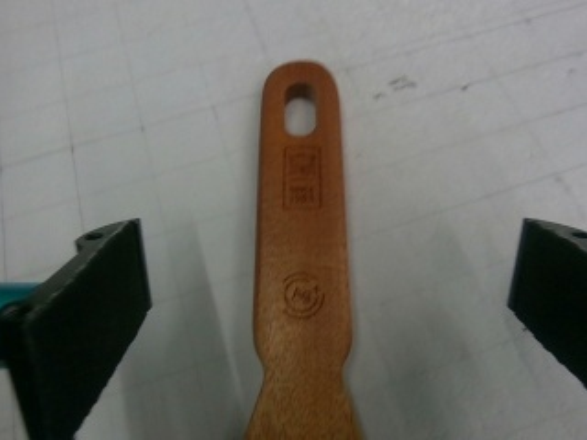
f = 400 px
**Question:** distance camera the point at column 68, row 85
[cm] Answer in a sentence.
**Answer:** The point at column 68, row 85 has a depth from the camera of 13.7 centimeters.

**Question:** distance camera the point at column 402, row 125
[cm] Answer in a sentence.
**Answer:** The point at column 402, row 125 has a depth from the camera of 12.8 centimeters.

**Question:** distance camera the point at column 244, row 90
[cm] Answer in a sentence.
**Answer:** The point at column 244, row 90 has a depth from the camera of 13.4 centimeters.

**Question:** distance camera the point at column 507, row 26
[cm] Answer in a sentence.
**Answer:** The point at column 507, row 26 has a depth from the camera of 14.2 centimeters.

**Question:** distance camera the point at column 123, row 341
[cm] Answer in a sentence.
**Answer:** The point at column 123, row 341 has a depth from the camera of 7.9 centimeters.

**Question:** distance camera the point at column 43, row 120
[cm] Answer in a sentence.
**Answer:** The point at column 43, row 120 has a depth from the camera of 13.2 centimeters.

